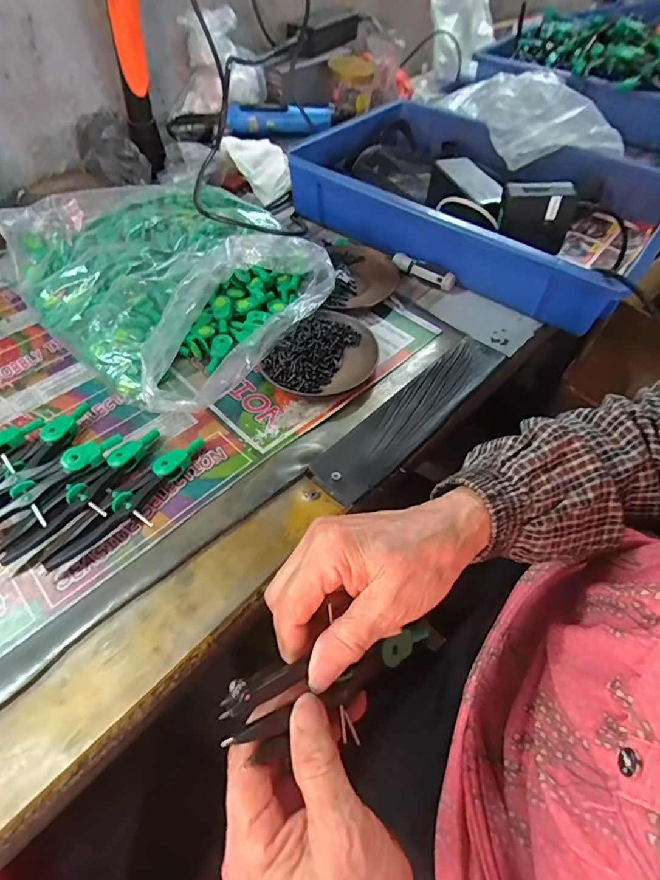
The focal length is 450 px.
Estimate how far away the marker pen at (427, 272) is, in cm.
52.0
